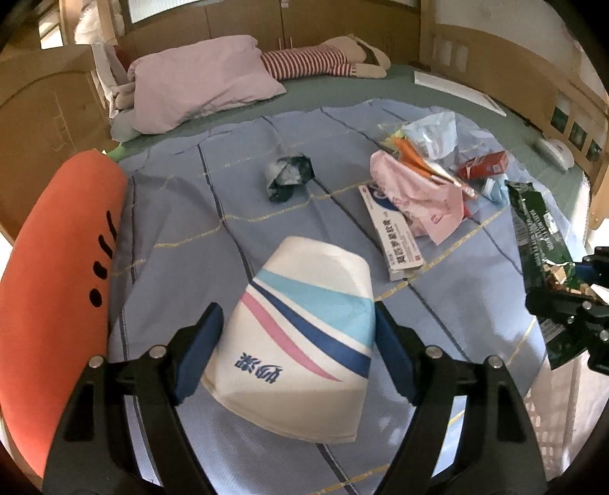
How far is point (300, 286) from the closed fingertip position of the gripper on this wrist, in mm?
34

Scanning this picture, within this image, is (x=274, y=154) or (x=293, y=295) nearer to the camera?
(x=293, y=295)

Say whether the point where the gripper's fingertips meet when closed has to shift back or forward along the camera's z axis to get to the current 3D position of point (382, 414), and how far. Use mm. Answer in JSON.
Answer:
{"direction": "forward", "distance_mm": 20}

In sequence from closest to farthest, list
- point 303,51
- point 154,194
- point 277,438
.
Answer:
1. point 277,438
2. point 154,194
3. point 303,51

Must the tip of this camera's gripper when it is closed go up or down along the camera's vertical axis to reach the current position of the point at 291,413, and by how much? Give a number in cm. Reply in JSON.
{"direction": "down", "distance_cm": 3.4}

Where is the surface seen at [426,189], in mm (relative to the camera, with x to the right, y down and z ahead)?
(158, -67, 244)

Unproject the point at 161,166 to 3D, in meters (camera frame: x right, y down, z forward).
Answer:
(-0.281, -0.166, 0.418)

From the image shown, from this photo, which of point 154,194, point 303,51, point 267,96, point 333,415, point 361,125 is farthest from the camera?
point 303,51

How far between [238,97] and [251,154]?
1.125ft

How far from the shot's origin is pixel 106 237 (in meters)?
0.221

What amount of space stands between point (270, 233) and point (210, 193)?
122 millimetres

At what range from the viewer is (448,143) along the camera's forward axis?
0.831ft

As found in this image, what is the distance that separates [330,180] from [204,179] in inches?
8.30

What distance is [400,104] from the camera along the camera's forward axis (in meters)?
0.527

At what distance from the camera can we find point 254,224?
29.3cm

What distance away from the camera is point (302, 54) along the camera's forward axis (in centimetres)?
74.6

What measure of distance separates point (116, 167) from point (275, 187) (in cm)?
28.4

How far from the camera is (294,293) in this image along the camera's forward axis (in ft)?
0.331

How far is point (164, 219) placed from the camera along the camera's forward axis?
1.030ft

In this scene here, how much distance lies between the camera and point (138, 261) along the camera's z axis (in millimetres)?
270

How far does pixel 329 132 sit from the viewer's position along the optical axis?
1.448 feet

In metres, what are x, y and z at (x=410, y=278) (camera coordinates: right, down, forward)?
(0.125, 0.036, 0.230)

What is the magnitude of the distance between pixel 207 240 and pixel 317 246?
21.2 cm

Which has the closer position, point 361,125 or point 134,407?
point 134,407

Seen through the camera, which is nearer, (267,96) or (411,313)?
(411,313)

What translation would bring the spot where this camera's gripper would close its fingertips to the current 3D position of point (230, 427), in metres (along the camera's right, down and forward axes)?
(-0.055, 0.122, 0.021)

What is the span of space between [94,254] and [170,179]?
219mm
